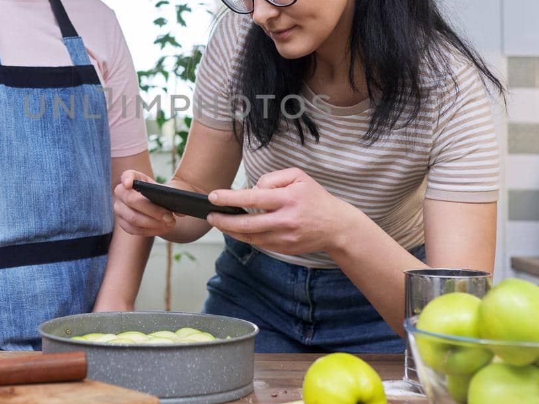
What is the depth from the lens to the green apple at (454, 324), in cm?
76.0
